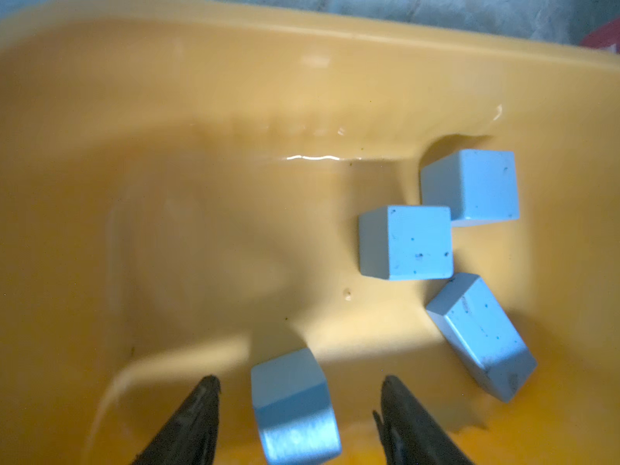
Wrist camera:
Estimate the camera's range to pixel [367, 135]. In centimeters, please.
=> It's 12.6 centimeters away.
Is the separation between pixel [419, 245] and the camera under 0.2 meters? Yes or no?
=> yes
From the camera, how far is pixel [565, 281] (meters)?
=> Estimated at 0.148 meters.
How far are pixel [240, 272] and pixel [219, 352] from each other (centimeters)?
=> Around 3.6 centimeters, point to point.
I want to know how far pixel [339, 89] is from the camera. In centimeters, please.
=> The depth is 9.3 centimeters.
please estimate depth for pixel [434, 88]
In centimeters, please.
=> It's about 9.6 centimeters away.
